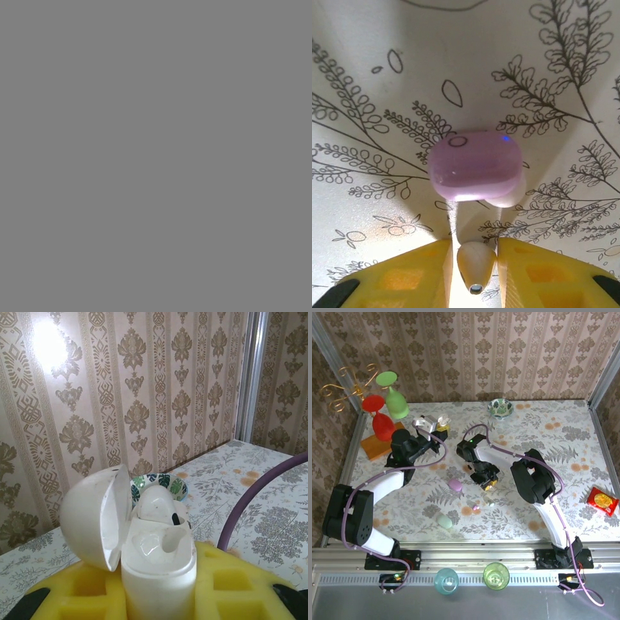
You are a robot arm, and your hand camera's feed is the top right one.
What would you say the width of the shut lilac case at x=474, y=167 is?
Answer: 21 mm.
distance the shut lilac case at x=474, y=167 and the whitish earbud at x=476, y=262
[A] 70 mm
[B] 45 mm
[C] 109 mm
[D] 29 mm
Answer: [B] 45 mm
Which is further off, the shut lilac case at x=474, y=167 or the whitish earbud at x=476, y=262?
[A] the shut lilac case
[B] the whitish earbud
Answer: [B] the whitish earbud
